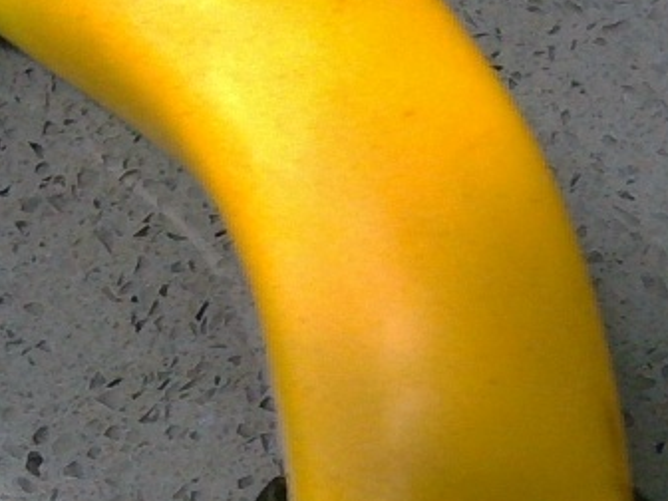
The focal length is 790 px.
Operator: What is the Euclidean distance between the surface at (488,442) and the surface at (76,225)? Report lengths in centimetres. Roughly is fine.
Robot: The distance is about 8 centimetres.
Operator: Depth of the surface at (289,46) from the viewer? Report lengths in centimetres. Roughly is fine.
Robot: Roughly 7 centimetres.
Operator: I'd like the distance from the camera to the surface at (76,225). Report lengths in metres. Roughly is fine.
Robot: It's 0.12 metres away.
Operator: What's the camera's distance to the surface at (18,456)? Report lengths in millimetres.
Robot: I'd say 108 millimetres.
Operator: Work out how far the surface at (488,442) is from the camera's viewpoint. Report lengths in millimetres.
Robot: Roughly 66 millimetres.
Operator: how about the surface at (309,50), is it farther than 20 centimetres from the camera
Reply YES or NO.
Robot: NO
